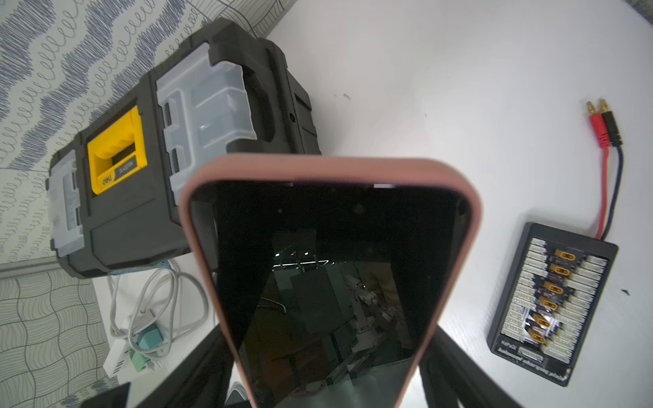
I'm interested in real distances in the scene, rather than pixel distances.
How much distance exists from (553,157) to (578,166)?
0.075 feet

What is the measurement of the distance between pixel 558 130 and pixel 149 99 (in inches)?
17.59

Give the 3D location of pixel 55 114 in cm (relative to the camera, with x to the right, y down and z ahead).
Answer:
(-44.0, -13.4, 37.5)

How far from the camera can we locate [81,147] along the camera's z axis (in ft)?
1.01

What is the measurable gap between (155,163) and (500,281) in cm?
40.4

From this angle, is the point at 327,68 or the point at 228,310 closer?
the point at 228,310

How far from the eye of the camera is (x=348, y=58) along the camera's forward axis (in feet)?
1.15

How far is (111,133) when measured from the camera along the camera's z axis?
0.28 m

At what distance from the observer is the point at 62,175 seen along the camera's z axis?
328mm

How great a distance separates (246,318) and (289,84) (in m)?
0.26

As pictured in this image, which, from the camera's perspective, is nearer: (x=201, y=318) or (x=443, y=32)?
(x=443, y=32)

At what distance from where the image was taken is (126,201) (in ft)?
0.87

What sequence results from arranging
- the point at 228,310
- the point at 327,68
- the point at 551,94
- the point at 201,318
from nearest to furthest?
the point at 228,310 < the point at 551,94 < the point at 327,68 < the point at 201,318

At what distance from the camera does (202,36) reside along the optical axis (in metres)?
0.22

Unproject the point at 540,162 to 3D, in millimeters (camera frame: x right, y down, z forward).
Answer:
(242, -41, 254)

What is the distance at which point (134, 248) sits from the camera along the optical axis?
0.27 metres

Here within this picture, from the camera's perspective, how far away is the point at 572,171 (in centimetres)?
24.3

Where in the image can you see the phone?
(328, 264)
